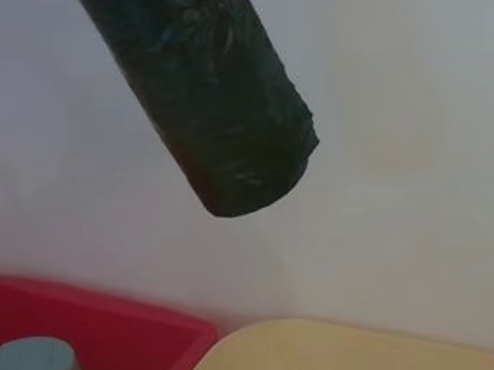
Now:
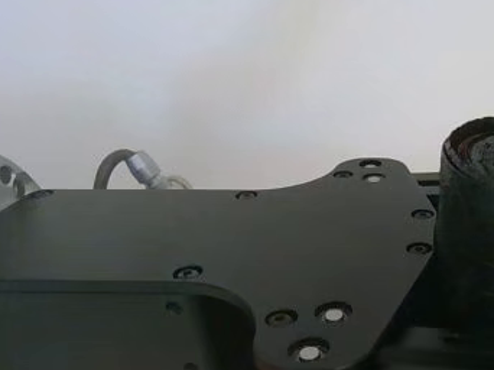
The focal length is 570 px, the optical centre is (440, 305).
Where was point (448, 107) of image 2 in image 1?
out of view
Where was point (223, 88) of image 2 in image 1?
out of view
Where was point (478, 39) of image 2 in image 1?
out of view
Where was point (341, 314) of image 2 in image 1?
out of view
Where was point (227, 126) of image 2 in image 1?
out of view
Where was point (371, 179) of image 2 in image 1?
out of view
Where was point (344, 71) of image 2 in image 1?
out of view
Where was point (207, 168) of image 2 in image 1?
out of view
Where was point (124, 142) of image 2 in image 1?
out of view
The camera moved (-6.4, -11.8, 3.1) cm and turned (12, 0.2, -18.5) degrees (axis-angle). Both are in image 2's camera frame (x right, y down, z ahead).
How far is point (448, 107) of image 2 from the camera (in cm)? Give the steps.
Same point in image 1: out of view, so can't triangulate
Depth ≈ 26.2 cm
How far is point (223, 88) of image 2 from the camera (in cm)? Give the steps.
Same point in image 1: out of view, so can't triangulate
Depth ≈ 29.1 cm
